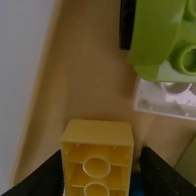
Please state the horizontal and vertical adjustment that aligns the gripper's axis with the yellow block at pixel (x=96, y=153). A rough figure will do.
Left: 0 cm and up: 2 cm.
If I'm the end effector, what's the offset to the green block at pixel (x=165, y=36) from my fingertips? A rough figure will do.
Right: 2 cm, up: 7 cm and back: 2 cm.
Estimate the camera's range to the yellow block at pixel (x=96, y=153). A rough figure will do.
7 cm.
